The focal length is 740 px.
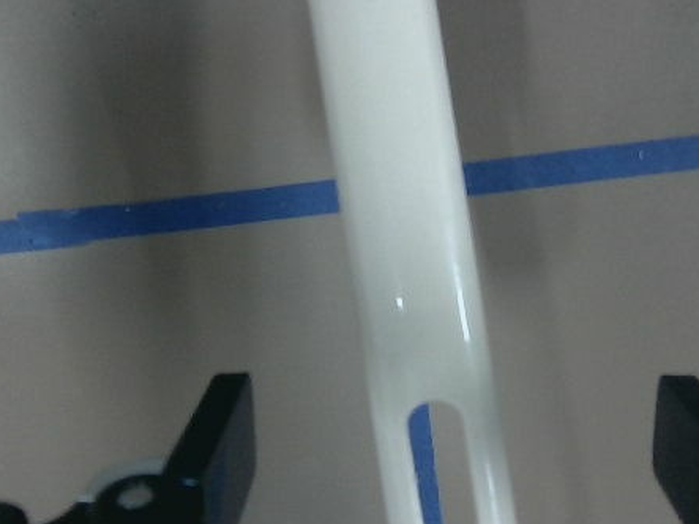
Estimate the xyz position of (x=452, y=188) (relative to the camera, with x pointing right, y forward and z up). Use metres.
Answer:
(0.019, 0.134, 0.013)

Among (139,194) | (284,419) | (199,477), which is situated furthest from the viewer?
(284,419)

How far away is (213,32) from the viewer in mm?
188

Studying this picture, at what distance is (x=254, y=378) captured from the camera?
231mm

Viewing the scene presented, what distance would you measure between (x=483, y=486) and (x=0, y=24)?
0.526 feet

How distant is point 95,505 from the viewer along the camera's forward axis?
0.344ft

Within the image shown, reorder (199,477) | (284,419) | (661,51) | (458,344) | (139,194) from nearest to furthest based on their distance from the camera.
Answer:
(199,477)
(458,344)
(661,51)
(139,194)
(284,419)

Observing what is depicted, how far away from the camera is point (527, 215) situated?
20.7 centimetres

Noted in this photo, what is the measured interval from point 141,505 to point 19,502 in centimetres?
17.5

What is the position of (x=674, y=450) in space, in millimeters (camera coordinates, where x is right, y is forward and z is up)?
(59, 133, -34)

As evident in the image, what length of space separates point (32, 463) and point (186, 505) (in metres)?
0.160

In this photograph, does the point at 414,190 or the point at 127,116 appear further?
the point at 127,116

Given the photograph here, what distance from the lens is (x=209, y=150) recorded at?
0.201 meters

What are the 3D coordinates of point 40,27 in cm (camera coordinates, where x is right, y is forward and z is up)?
(-7.8, 19.0, 5.9)

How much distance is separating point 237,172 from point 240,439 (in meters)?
0.088

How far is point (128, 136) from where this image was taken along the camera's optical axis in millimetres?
201

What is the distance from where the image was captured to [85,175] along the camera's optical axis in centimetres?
20.5

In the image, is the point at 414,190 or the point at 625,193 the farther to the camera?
the point at 625,193

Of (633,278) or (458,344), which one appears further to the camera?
(633,278)

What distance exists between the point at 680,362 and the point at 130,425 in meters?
0.173

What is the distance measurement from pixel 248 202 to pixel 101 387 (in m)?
0.077

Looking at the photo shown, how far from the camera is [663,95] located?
0.628ft

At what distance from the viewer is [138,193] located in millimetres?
207
